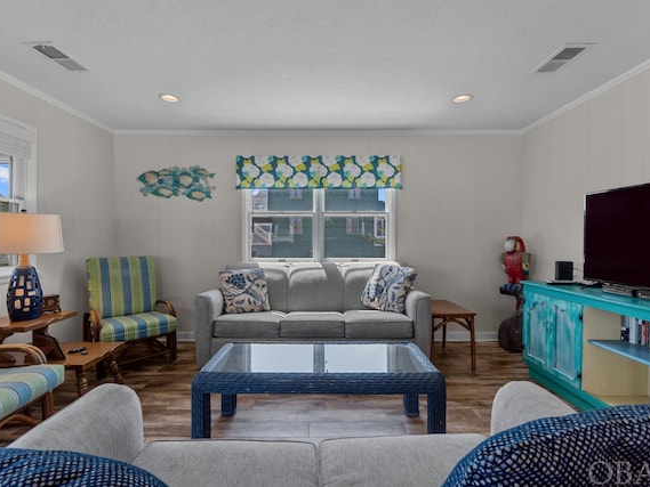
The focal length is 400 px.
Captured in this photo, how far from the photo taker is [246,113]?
390 centimetres

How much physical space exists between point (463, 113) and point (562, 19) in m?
1.69

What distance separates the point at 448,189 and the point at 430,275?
3.33 feet

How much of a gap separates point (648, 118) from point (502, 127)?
5.59ft

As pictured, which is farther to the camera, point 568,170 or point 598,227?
point 568,170

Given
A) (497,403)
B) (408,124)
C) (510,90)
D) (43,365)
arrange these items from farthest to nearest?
(408,124) → (510,90) → (43,365) → (497,403)

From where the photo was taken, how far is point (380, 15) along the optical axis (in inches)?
86.7

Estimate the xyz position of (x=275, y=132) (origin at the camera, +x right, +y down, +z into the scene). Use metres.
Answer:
(-0.56, -1.27, 4.53)

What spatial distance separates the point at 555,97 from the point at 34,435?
4.15 metres

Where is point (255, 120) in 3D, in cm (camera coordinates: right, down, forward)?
(-73, -129, 412)

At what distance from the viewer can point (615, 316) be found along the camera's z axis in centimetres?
269

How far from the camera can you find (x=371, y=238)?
465 cm

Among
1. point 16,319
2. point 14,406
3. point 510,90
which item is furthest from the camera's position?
point 510,90

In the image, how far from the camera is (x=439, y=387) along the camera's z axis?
204cm

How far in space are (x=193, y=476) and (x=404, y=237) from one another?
3.75 m

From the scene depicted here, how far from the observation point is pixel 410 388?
2041 millimetres

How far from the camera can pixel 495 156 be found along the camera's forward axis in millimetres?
4591

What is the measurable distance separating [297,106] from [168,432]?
2853 millimetres

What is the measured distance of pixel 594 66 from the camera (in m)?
2.88

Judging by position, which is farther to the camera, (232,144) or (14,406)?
(232,144)

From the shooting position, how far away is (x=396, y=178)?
14.9 feet

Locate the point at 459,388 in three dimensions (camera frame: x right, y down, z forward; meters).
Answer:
(1.06, 1.14, 3.13)
